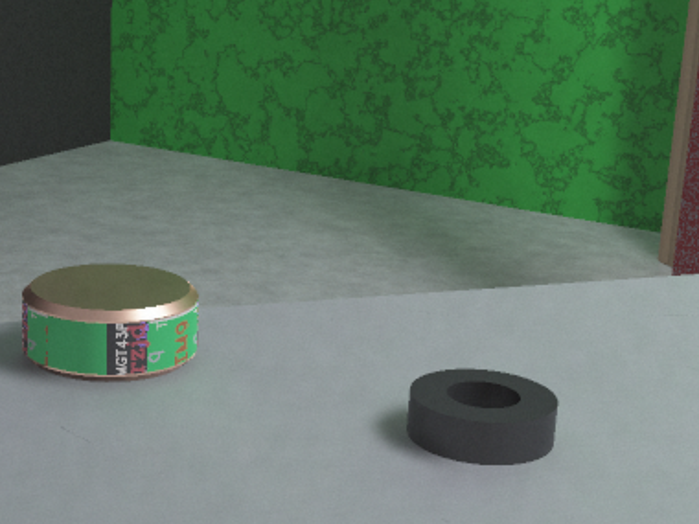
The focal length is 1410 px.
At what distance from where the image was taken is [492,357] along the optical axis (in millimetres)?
717

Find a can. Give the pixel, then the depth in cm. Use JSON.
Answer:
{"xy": [109, 322], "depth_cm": 63.9}

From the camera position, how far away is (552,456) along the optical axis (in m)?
0.600

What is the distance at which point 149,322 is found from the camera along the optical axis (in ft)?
2.121

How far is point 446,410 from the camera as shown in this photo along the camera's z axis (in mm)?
591
